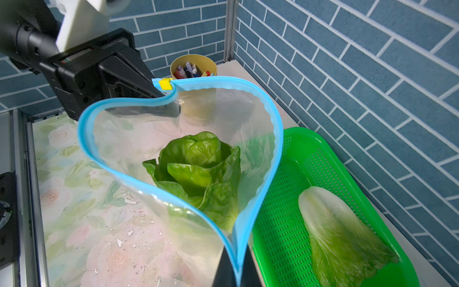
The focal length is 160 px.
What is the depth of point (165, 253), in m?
0.343
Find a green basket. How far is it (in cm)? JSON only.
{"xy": [311, 165], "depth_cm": 44.6}
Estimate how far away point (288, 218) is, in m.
0.406
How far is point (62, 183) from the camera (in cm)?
38.7
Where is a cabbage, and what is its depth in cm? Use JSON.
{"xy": [351, 253], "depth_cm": 29.4}
